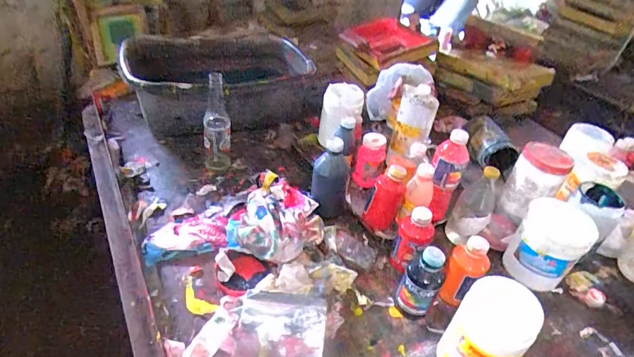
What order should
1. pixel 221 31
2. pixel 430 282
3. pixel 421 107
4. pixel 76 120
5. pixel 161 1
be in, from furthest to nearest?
pixel 76 120 > pixel 221 31 > pixel 161 1 > pixel 421 107 > pixel 430 282

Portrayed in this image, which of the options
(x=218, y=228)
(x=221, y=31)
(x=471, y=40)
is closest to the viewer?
(x=218, y=228)

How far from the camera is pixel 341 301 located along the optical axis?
67.5 centimetres

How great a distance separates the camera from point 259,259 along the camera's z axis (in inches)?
27.39

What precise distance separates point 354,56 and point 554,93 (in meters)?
1.150

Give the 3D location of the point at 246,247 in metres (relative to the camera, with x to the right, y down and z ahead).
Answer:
(-0.122, 0.119, 0.705)

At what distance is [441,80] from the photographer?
1.287 m

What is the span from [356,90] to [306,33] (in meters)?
1.883

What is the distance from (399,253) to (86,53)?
1994 mm

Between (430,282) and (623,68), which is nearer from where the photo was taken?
(430,282)

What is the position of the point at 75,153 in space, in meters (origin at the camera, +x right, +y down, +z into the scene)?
(-1.309, -0.137, 2.206)

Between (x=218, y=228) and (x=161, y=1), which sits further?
(x=161, y=1)

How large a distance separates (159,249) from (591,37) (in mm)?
1950

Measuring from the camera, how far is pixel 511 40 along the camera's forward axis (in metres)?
1.424

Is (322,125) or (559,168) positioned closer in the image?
(559,168)

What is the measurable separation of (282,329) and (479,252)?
1.088 ft

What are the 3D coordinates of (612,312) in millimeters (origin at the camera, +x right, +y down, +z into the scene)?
(542, 246, 745)

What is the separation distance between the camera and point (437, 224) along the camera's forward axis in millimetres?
862

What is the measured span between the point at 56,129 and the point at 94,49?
56.2 centimetres

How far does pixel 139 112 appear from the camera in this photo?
112.9 cm

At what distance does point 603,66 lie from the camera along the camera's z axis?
5.863 ft

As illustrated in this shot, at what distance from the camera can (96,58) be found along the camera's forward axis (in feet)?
6.505

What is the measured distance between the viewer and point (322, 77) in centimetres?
142.6
